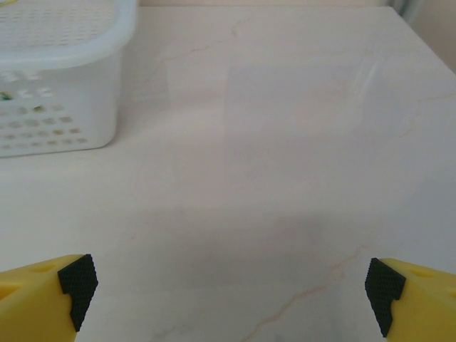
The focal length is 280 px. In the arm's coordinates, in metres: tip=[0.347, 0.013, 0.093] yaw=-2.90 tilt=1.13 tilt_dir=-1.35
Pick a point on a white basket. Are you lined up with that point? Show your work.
White basket: at (55, 62)
Spot straight below the gripper: (224, 318)
Gap right in the picture ≈ -0.083 m
Gap up in the picture ≈ 0.087 m
Picture right, in the arm's axes = (cos(yaw), sin(yaw)) = (cos(-2.90), sin(-2.90)) = (-0.971, -0.239)
Picture up, in the arm's axes = (-sin(yaw), cos(yaw)) = (0.239, -0.971)
Move = gap right × picture right + gap up × picture up = -0.083 × (-0.971, -0.239) + 0.087 × (0.239, -0.971) = (0.101, -0.065) m
Goal = tip + move = (0.347, 0.013) + (0.101, -0.065) = (0.448, -0.052) m
Length of the move = √(0.101² + (-0.065)²) = 0.120 m
Lined up (within 0.02 m)? 0.120 ≥ 0.02, so no
